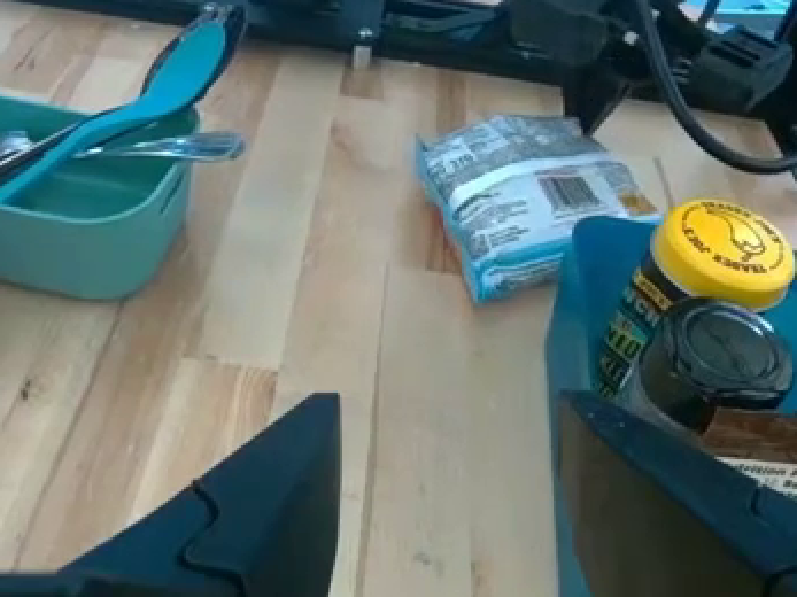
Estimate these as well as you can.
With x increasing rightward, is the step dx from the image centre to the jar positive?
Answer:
yes
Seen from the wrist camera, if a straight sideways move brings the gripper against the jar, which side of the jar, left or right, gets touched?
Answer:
left
